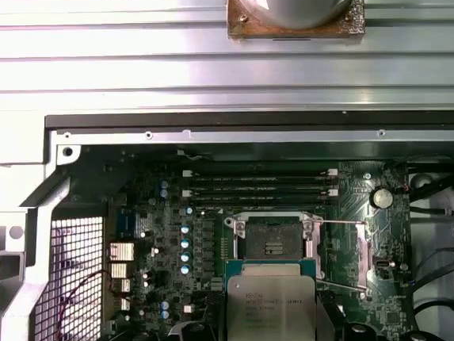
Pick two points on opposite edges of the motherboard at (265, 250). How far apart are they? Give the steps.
Real span ≈ 30.0 cm
Opposite edges: (111, 249), (410, 251)
Span in the image = √((410 - 111)² + (251 - 249)²) = 299 px
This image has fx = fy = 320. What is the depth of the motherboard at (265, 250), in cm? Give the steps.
Depth = focal length · real span / span in the image = 320 · 30.0 / 299 = 32.1 cm
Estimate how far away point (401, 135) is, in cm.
18.4
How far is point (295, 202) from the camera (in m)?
0.329
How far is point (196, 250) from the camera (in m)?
0.329
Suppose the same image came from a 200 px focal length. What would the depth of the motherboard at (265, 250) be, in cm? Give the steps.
Depth = focal length · real span / span in the image = 200 · 30.0 / 299 = 20.1 cm
